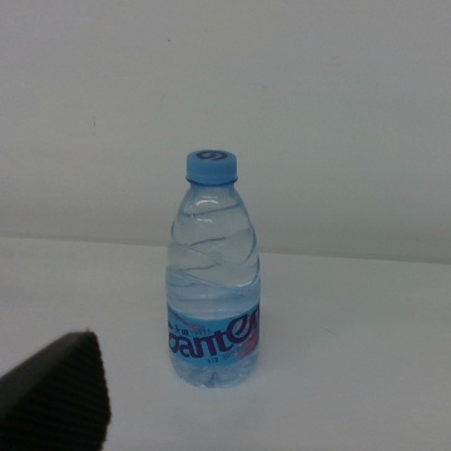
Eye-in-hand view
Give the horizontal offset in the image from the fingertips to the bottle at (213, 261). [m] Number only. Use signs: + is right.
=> -0.067
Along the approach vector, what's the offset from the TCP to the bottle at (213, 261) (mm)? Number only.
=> 232
